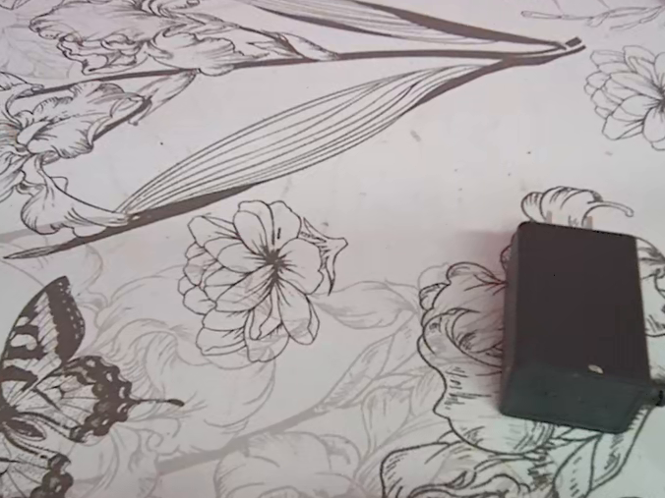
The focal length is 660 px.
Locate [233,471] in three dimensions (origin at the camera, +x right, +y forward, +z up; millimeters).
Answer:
(-26, 176, -56)

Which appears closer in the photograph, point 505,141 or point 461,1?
point 505,141

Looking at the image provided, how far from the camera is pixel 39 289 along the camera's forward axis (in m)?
0.219

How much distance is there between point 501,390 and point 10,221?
0.176 metres

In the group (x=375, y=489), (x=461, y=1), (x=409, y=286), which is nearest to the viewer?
(x=375, y=489)

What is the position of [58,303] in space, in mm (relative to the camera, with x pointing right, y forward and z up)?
(-87, 215, -17)

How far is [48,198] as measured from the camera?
9.66 inches

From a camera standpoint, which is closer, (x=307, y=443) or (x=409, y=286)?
(x=307, y=443)

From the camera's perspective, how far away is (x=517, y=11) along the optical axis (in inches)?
12.46

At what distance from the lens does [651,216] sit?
0.229m

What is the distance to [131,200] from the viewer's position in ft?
0.797

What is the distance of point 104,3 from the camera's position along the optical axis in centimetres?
33.2

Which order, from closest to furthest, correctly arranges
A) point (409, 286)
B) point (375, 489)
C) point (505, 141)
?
point (375, 489) → point (409, 286) → point (505, 141)

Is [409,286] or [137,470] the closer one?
[137,470]

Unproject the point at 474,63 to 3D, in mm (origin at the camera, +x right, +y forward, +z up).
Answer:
(62, 291, 75)

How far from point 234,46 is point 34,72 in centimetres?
8.6

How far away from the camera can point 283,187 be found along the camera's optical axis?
0.245 metres

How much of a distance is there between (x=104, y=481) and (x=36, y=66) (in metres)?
0.193

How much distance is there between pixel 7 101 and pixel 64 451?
16.0cm

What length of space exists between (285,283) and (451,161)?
0.264ft

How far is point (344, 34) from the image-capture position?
0.308 m

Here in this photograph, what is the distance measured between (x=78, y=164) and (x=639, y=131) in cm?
21.7

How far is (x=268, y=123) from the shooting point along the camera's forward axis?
26.9cm
